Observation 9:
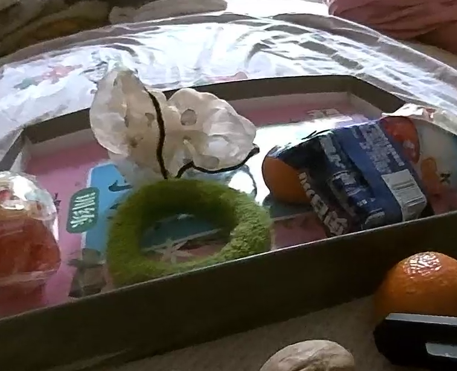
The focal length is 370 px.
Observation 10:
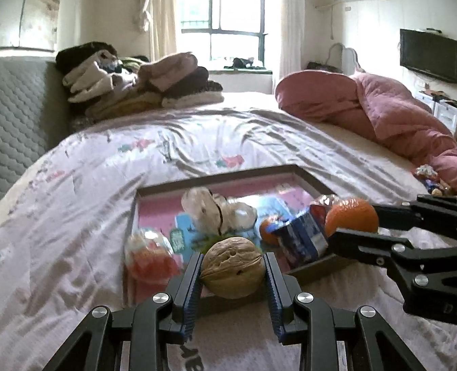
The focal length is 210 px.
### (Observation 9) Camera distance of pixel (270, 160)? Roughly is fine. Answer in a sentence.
I'd say 19 cm.

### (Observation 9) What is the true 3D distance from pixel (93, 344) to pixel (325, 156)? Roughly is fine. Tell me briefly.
About 12 cm apart.

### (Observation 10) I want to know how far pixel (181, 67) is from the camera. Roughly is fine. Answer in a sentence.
I'd estimate 107 cm.

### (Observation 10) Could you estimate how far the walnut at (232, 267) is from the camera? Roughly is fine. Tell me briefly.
Roughly 9 cm.

